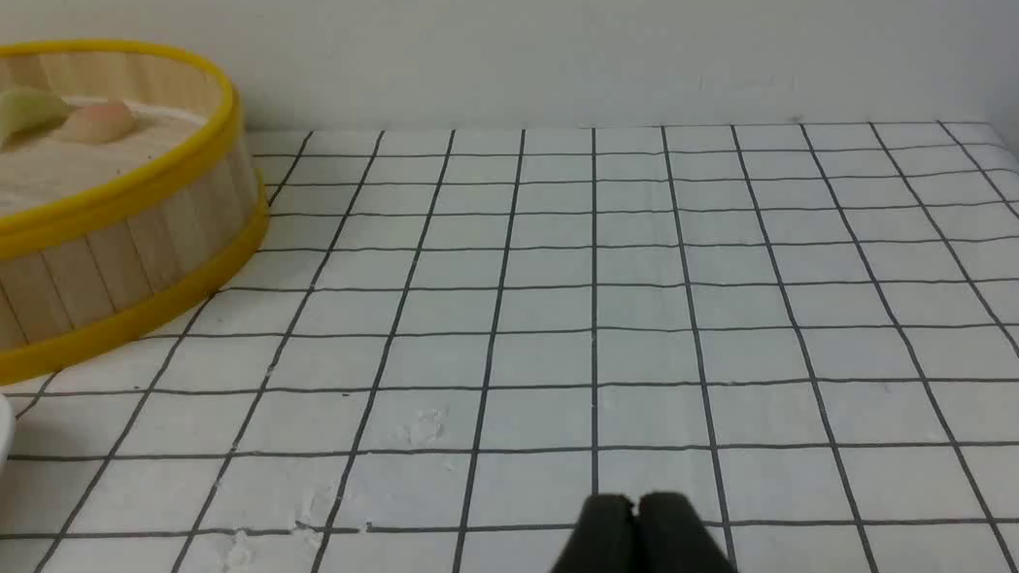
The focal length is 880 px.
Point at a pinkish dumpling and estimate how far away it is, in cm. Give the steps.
Location: (99, 122)
Endpoints: (55, 133), (132, 116)
Span in the image = √((132 − 55)² + (133 − 116)²) = 79 px
Actual span ≈ 4.3 cm
Depth = focal length × actual span / span in the image = 880 × 4.3 / 79 = 47.9 cm
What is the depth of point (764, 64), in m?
0.577
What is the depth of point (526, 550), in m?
0.301
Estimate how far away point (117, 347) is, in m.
0.397
